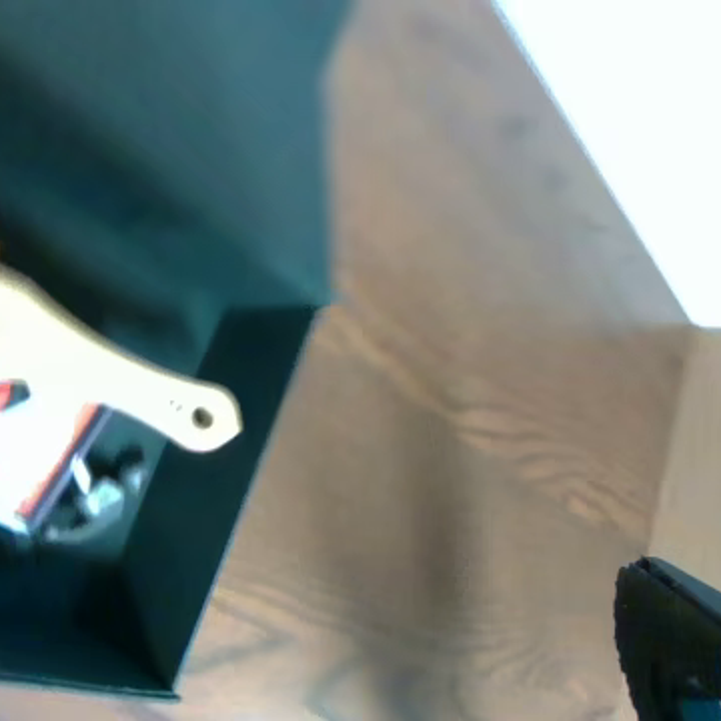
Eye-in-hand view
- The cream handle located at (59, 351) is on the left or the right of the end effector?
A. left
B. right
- A
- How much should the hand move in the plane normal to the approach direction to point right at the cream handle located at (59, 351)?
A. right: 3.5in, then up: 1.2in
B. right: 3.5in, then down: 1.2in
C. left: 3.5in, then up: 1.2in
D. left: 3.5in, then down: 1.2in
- D
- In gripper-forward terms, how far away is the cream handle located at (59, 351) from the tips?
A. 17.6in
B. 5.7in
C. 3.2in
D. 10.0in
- B
